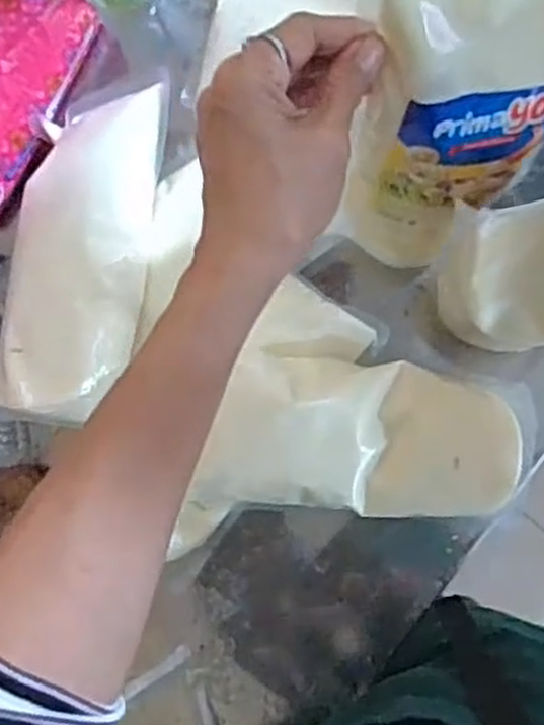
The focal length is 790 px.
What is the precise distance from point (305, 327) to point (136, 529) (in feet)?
1.048

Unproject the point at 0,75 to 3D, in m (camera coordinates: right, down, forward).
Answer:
(-0.203, -0.214, 0.595)

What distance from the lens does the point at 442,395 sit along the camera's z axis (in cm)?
56.5

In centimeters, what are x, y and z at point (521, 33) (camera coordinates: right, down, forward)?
(11.1, -14.6, 35.4)

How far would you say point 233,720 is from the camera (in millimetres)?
614

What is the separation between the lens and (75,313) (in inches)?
22.04

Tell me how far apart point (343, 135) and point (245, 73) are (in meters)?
0.047

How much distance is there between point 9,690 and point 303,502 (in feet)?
1.083

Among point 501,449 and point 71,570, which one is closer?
point 71,570

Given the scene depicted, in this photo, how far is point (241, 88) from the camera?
1.045ft

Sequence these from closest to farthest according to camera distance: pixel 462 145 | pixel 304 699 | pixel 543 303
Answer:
pixel 462 145
pixel 543 303
pixel 304 699

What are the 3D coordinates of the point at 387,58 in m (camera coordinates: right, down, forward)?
(0.051, -0.136, 0.356)

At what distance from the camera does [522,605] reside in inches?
46.69

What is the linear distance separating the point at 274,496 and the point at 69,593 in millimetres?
302

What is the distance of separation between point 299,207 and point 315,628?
40.7 centimetres

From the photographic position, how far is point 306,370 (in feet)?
1.865

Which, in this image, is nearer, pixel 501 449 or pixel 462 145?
pixel 462 145

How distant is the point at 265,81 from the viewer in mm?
318

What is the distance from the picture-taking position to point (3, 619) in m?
0.278

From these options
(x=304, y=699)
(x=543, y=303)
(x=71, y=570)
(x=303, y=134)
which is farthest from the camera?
(x=304, y=699)

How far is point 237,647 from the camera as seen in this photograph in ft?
2.040

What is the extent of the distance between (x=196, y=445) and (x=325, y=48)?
0.585 ft

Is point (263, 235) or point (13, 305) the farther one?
point (13, 305)
